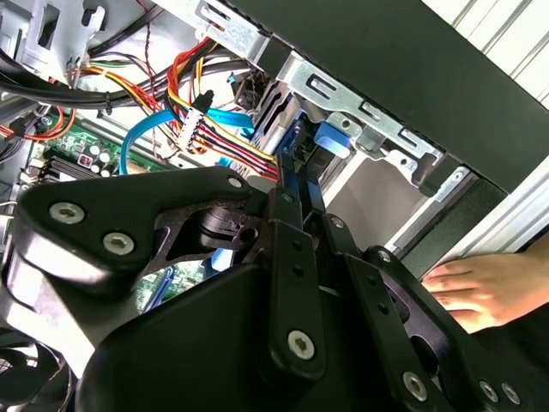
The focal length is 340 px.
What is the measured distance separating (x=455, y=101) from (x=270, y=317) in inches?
4.67

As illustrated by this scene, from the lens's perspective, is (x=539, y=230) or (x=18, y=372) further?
(x=539, y=230)

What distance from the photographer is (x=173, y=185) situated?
0.095 metres

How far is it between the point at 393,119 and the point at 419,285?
0.069 metres

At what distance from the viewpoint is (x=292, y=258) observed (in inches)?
3.45

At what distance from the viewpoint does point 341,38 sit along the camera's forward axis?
121mm

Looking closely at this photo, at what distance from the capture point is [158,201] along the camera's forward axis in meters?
0.087

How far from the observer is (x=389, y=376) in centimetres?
6.7

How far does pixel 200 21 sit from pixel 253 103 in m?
0.144

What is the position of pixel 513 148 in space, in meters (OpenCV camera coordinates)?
(0.105, -0.025, 0.147)

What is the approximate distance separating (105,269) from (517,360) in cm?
66.7

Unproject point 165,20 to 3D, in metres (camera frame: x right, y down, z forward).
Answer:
(-0.083, -0.142, 0.260)

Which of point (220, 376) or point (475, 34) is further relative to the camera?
point (475, 34)

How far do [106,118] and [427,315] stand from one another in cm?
29.5

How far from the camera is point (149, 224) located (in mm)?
79

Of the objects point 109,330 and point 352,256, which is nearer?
point 109,330

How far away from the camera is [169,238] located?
0.326 ft

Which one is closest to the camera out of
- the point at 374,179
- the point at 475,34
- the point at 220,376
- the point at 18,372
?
the point at 220,376

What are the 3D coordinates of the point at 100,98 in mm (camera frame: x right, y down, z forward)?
(-119, -73, 232)

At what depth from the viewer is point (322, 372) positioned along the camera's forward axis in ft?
0.206

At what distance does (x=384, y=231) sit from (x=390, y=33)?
0.126m

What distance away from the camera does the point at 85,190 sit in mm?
78

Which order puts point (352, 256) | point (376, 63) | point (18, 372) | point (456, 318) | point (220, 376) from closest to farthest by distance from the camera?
point (220, 376) → point (352, 256) → point (376, 63) → point (18, 372) → point (456, 318)
